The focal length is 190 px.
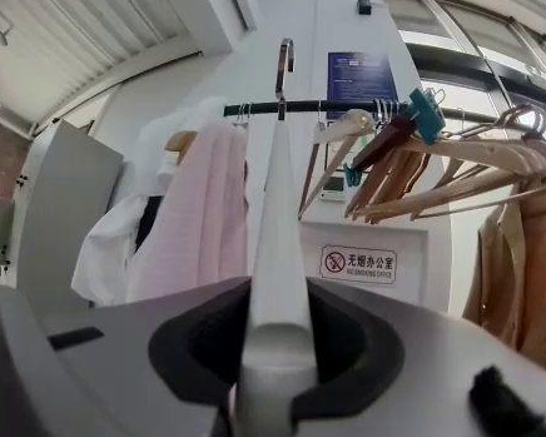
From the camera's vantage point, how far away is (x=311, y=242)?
616 mm

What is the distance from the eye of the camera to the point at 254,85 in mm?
813

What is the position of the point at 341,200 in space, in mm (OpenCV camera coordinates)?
(213, -51, 569)

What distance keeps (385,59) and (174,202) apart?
107.2 centimetres

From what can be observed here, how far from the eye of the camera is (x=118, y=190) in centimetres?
93.3

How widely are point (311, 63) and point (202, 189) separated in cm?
99.8

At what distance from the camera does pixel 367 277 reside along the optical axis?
559 millimetres

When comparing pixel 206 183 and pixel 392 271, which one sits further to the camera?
pixel 392 271

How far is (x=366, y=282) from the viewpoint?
0.56 m

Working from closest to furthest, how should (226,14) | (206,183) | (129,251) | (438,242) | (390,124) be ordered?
(206,183), (390,124), (129,251), (438,242), (226,14)

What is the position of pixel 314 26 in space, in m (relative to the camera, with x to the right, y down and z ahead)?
(0.265, -1.184, 0.804)

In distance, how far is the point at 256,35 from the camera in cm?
93.1

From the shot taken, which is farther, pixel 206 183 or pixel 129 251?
pixel 129 251

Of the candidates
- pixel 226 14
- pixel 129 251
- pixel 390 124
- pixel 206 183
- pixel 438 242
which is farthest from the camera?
pixel 226 14

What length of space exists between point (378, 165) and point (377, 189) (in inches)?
2.96

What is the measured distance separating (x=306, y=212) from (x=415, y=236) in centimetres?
36.3

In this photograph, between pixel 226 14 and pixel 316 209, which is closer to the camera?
pixel 316 209

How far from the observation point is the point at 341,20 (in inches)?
29.91

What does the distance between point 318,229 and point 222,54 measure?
1285 millimetres

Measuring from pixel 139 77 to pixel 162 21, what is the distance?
56.3 cm

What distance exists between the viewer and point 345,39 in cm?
71.8

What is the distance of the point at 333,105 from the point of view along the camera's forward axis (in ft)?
1.11

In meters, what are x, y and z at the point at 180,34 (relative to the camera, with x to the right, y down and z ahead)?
(-0.791, -1.482, 1.028)
